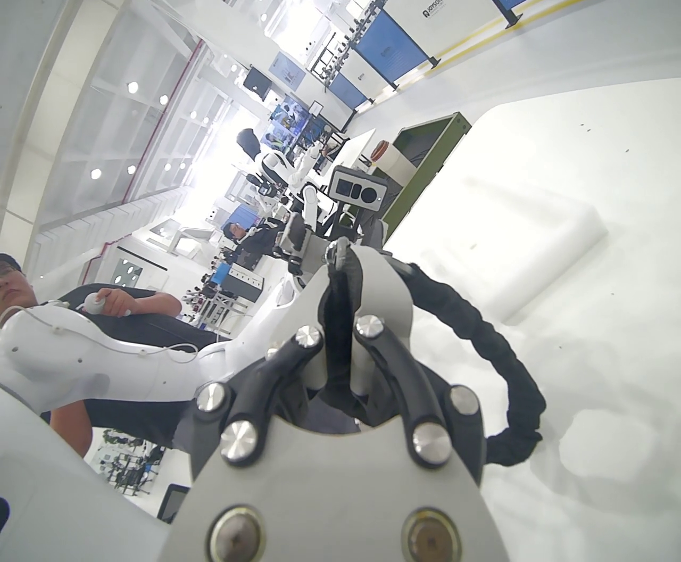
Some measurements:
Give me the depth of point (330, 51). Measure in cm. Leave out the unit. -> 422.9
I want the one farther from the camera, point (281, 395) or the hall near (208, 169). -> hall near (208, 169)
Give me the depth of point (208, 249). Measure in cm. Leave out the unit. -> 565.9
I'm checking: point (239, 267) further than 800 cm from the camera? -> no
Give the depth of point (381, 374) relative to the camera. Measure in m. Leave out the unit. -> 0.077
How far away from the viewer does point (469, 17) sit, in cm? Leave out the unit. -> 236.6
